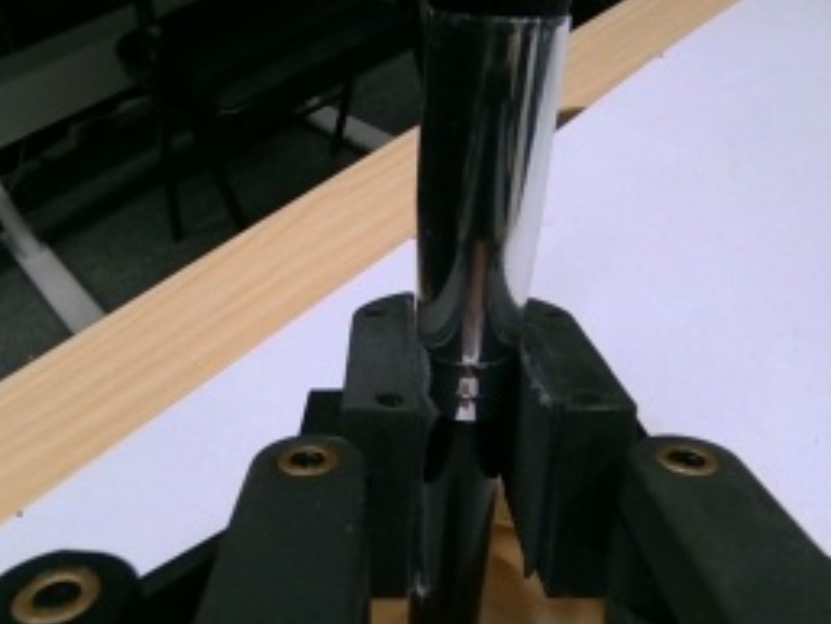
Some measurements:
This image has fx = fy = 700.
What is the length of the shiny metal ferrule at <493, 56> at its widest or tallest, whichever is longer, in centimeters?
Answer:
It's about 5.0 centimeters long.
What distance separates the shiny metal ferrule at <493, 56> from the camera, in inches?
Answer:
Around 2.9 inches.
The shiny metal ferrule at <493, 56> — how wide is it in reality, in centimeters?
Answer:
Best guess: 1.4 centimeters.
